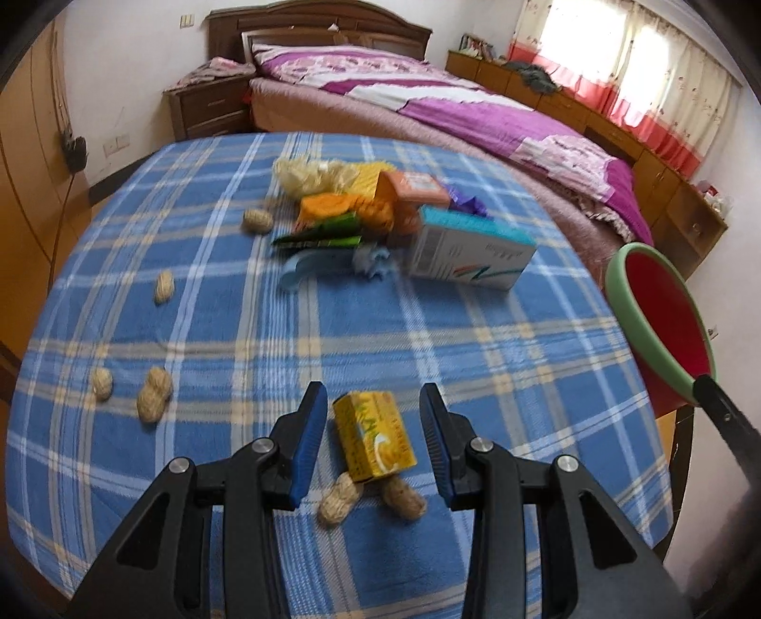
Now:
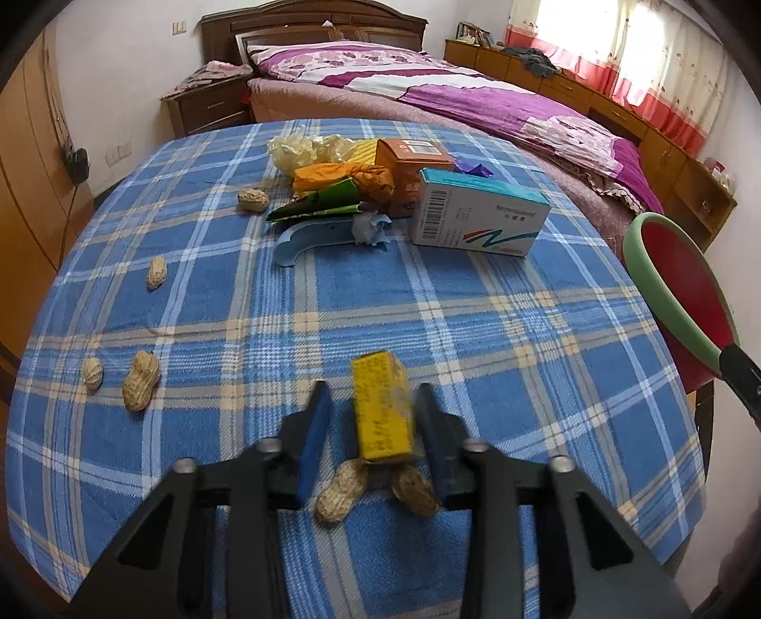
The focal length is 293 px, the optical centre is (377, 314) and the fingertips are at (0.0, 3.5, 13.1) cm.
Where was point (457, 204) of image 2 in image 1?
[450, 243]
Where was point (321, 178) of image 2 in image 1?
[327, 212]
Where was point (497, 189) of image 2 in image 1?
[487, 230]
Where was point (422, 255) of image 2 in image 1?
[415, 287]
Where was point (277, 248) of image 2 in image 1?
[283, 276]
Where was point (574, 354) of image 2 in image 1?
[548, 382]
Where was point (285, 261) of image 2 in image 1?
[289, 286]
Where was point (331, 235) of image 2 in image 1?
[332, 263]
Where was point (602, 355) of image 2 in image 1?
[574, 384]
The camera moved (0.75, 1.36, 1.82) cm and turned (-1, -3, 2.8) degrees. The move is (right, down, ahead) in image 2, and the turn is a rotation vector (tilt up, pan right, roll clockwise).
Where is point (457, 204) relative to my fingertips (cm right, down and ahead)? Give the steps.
In image 1: (450, 243)
Lens distortion: too large to triangulate
Estimated depth ≈ 16.6 cm
Right of the camera ≈ 4.9 cm
Down from the camera ≈ -6.7 cm
From the fingertips = (right, down, depth) - fingertips = (4.9, -6.7, 16.6) - (0.0, 3.5, 13.1) = (4.9, -10.2, 3.5) cm
Between the fingers? no
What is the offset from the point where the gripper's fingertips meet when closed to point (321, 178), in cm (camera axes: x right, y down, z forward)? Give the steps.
In image 1: (327, 212)
Lens distortion: too large to triangulate
Estimated depth ≈ 15.8 cm
Right of the camera ≈ -3.3 cm
Down from the camera ≈ -8.1 cm
From the fingertips = (right, down, depth) - fingertips = (-3.3, -8.1, 15.8) - (0.0, 3.5, 13.1) = (-3.3, -11.6, 2.7) cm
Between the fingers? no
